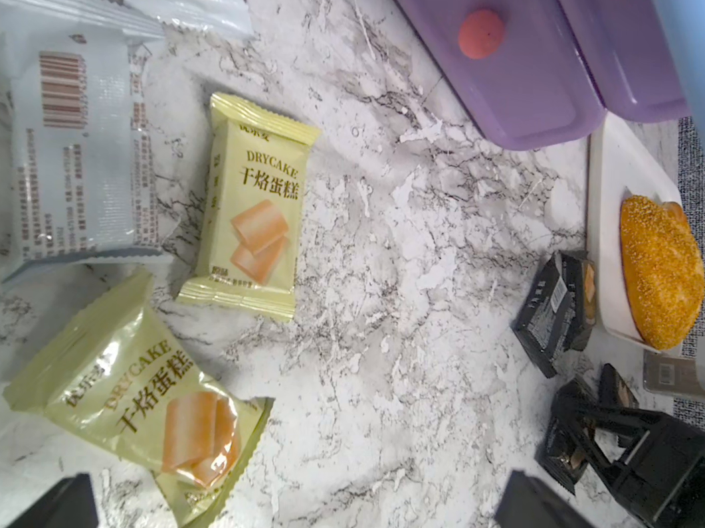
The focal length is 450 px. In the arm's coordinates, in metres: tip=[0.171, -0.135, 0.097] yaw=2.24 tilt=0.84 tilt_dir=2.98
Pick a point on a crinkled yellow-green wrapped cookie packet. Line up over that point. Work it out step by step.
Crinkled yellow-green wrapped cookie packet: pixel (143, 412)
Going straight down, the gripper lands at: (163, 418)
Error right in the picture: about -0.007 m
Error up in the picture: about 0.003 m
Picture right, in the arm's axes = (cos(yaw), sin(yaw)) = (cos(2.24), sin(2.24)) = (-0.620, 0.784)
Picture up, in the arm's axes = (-sin(yaw), cos(yaw)) = (-0.784, -0.620)
Move = error right * picture right + error up * picture up = -0.007 * (-0.620, 0.784) + 0.003 * (-0.784, -0.620) = (0.002, -0.007) m
Target = tip + move = (0.171, -0.135) + (0.002, -0.007) = (0.173, -0.142) m
Length of the move = sqrt(0.002^2 + (-0.007)^2) = 0.007 m
Already lined up (within 0.02 m)? 0.007 < 0.02, so yes
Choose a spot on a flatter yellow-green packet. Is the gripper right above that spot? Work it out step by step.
Flatter yellow-green packet: pixel (252, 206)
Going straight down, the gripper lands at: (163, 418)
Error right in the picture: about 0.040 m
Error up in the picture: about 0.069 m
Picture right, in the arm's axes = (cos(yaw), sin(yaw)) = (cos(2.24), sin(2.24)) = (-0.620, 0.784)
Picture up, in the arm's axes = (-sin(yaw), cos(yaw)) = (-0.784, -0.620)
Move = error right * picture right + error up * picture up = 0.040 * (-0.620, 0.784) + 0.069 * (-0.784, -0.620) = (-0.079, -0.011) m
Target = tip + move = (0.171, -0.135) + (-0.079, -0.011) = (0.092, -0.146) m
Length of the move = sqrt((-0.079)^2 + (-0.011)^2) = 0.080 m
Lined up (within 0.02 m)? 0.080 >= 0.02, so no
